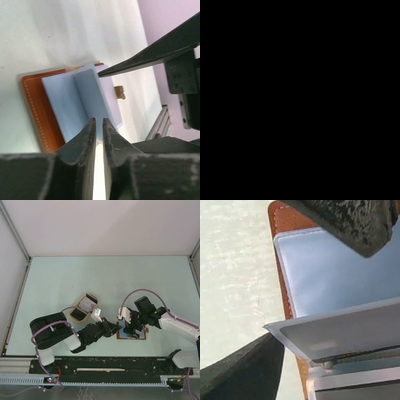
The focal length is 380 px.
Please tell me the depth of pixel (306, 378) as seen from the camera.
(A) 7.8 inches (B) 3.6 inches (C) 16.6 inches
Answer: A
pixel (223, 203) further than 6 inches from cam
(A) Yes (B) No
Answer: A
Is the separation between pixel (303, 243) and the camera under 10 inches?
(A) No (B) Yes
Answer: B
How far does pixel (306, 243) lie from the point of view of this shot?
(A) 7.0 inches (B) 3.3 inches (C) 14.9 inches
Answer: A
